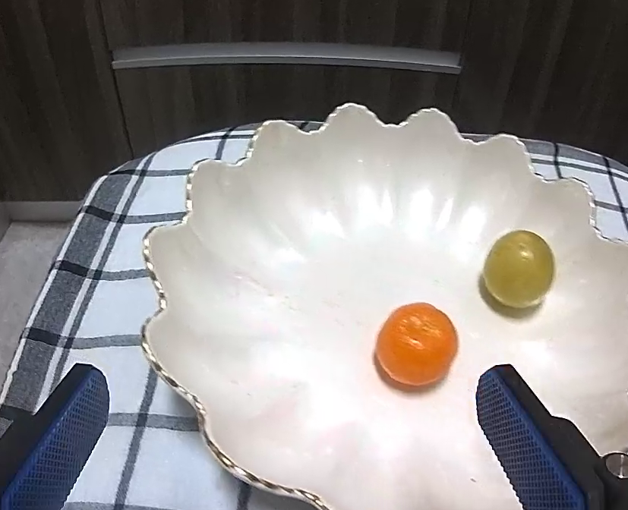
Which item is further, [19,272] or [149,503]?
[19,272]

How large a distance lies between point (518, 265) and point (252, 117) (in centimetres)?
61.5

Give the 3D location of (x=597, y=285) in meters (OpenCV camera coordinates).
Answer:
(0.178, 0.020, 0.255)

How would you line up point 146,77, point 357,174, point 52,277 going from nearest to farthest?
point 52,277
point 357,174
point 146,77

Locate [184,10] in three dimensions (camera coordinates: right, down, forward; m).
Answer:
(-0.196, -0.378, 0.629)

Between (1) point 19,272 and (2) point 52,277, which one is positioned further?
(1) point 19,272

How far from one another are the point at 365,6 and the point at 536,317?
0.55 meters

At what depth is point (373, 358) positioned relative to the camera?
260 millimetres

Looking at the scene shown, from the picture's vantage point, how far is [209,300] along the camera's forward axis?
252 millimetres

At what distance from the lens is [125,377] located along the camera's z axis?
24.5cm

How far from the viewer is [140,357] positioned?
25.5cm

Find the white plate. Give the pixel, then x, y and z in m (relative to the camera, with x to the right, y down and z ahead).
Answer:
(268,269), at (-0.029, 0.009, 0.293)

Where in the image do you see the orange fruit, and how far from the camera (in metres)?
(416,344), 0.228 metres

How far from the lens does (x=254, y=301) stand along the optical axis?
0.905 feet

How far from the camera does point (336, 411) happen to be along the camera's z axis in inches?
9.27

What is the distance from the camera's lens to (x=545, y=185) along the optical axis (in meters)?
0.29

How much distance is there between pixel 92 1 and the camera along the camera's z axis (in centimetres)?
59.9

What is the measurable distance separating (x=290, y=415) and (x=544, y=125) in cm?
77.3

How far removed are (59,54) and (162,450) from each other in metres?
0.73
